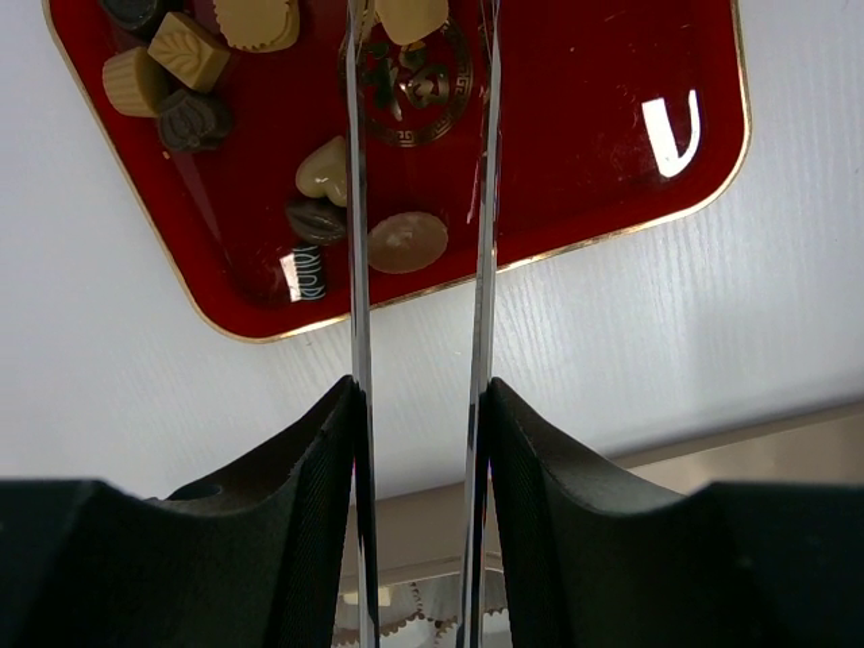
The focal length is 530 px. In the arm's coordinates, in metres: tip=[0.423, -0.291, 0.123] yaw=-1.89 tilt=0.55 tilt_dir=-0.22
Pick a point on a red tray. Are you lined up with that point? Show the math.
Red tray: at (625, 124)
Where the gripper would land: (435, 292)
Gap right in the image: about 0.077 m
Gap up in the image: about 0.075 m
Image right, in the arm's axes = (cos(yaw), sin(yaw)) = (cos(-1.89), sin(-1.89)) = (-0.314, -0.949)
Image up, in the arm's axes = (-sin(yaw), cos(yaw)) = (0.949, -0.314)
Move = gap right * image right + gap up * image up = 0.077 * (-0.314, -0.949) + 0.075 * (0.949, -0.314) = (0.047, -0.097) m
Target = tip + move = (0.423, -0.291) + (0.047, -0.097) = (0.470, -0.388) m
Length of the move = sqrt(0.047^2 + (-0.097)^2) = 0.108 m
Lined up (within 0.02 m)? 0.108 >= 0.02, so no
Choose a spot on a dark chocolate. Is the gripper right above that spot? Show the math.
Dark chocolate: at (130, 20)
Where the gripper would land: (435, 292)
Gap right in the image: about -0.116 m
Gap up in the image: about 0.110 m
Image right, in the arm's axes = (cos(yaw), sin(yaw)) = (cos(-1.89), sin(-1.89)) = (-0.314, -0.949)
Image up, in the arm's axes = (-sin(yaw), cos(yaw)) = (0.949, -0.314)
Move = gap right * image right + gap up * image up = -0.116 * (-0.314, -0.949) + 0.110 * (0.949, -0.314) = (0.141, 0.076) m
Target = tip + move = (0.423, -0.291) + (0.141, 0.076) = (0.564, -0.215) m
Length of the move = sqrt(0.141^2 + 0.076^2) = 0.160 m
Lined up (within 0.02 m)? 0.160 >= 0.02, so no
